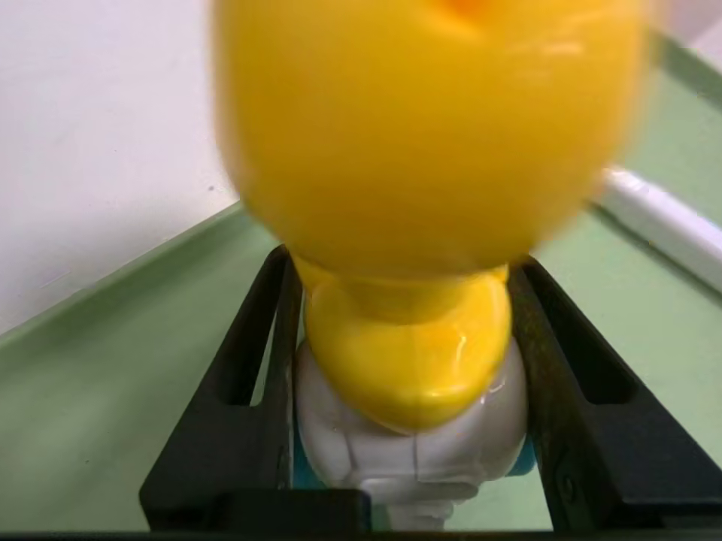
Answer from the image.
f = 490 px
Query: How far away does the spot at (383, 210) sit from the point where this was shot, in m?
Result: 0.07
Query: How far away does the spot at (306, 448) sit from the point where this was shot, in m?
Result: 0.09
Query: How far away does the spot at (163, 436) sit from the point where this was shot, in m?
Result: 0.12
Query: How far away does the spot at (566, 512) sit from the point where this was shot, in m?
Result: 0.08
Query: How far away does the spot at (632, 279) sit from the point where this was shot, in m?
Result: 0.17
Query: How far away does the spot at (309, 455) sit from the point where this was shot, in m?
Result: 0.09
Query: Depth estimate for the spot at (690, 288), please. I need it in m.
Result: 0.18
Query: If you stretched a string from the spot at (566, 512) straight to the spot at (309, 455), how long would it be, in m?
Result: 0.05
